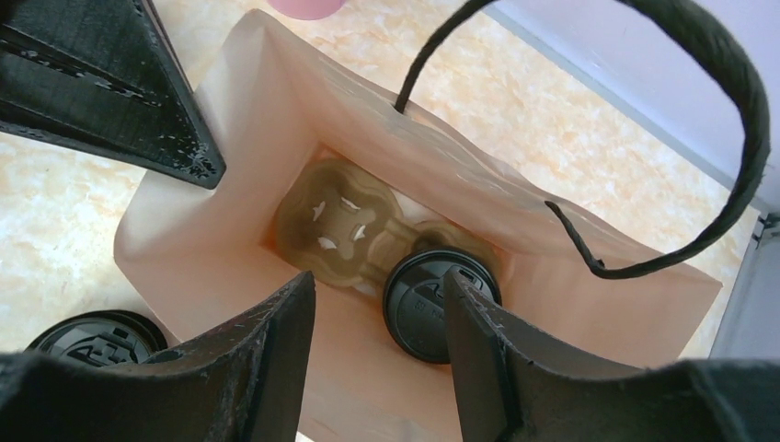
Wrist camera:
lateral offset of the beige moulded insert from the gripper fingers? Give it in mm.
left 39 mm

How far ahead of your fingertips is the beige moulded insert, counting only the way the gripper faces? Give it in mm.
around 162 mm

